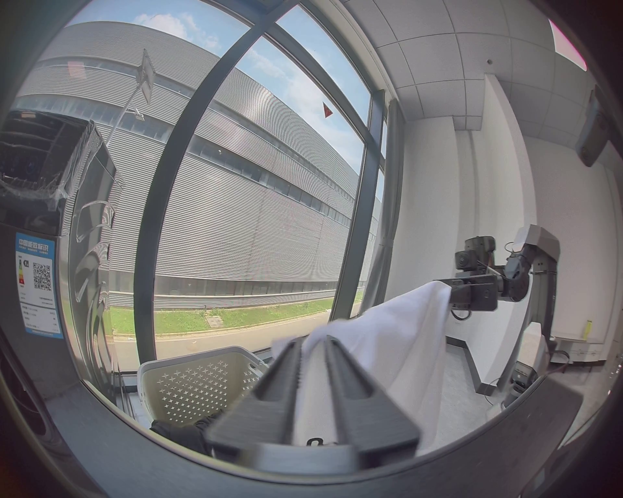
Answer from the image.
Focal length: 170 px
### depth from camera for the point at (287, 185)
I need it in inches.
36 in

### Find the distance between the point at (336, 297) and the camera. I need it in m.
1.40 m

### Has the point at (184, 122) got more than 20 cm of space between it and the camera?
Yes

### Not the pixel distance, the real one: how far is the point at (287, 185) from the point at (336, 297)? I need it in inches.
38 in

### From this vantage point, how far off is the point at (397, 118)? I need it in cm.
157 cm

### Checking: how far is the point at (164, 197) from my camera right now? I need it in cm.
43 cm

